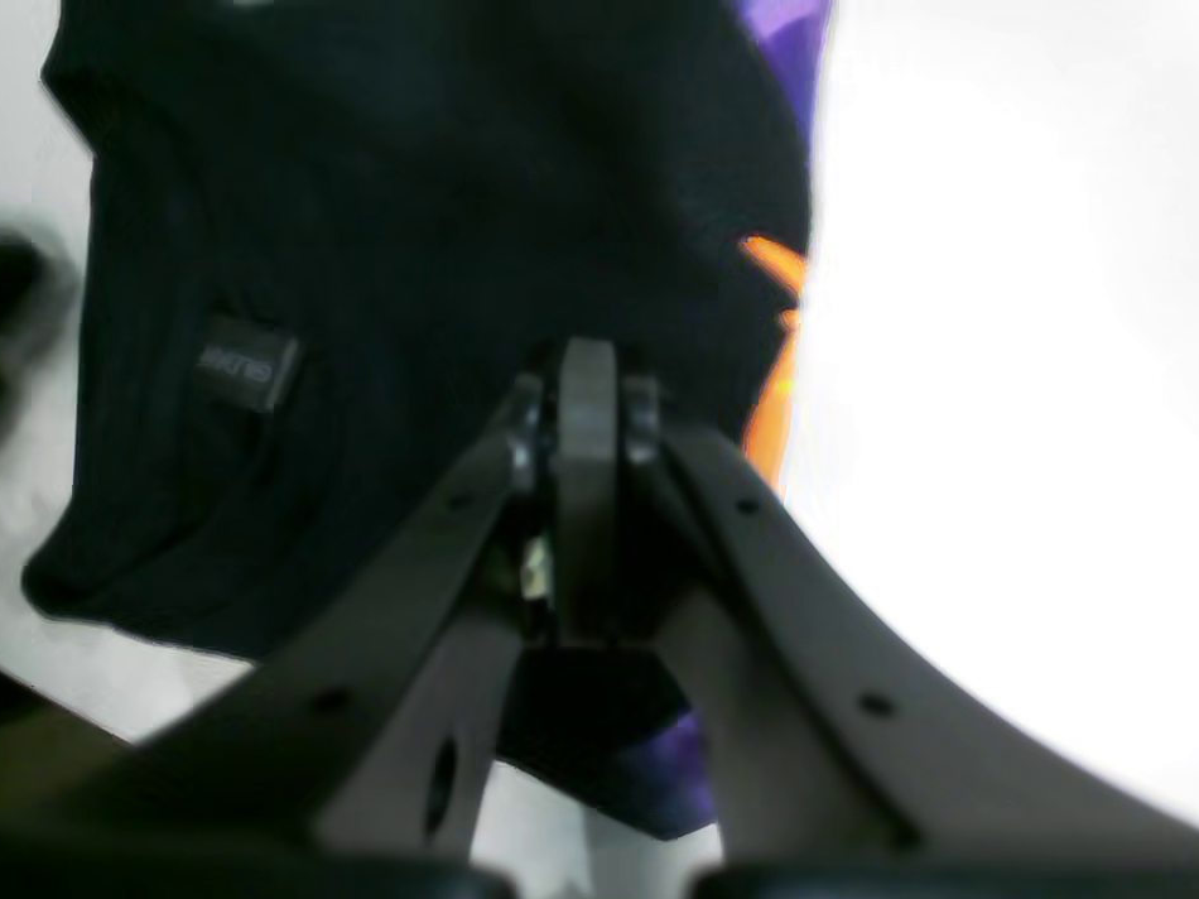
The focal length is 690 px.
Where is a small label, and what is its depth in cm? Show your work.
Pixel: (251, 355)
Endpoints: (232, 401), (261, 326)
Size in the image = sqrt((261 - 232)**2 + (401 - 326)**2) = 80 px
Actual size ~ 2.6 cm
Distance = focal length * actual size / size in the image = 690 * 2.6 / 80 = 22.4 cm
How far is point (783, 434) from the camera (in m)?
0.18
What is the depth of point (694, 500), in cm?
8.5
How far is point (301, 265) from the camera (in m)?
0.22
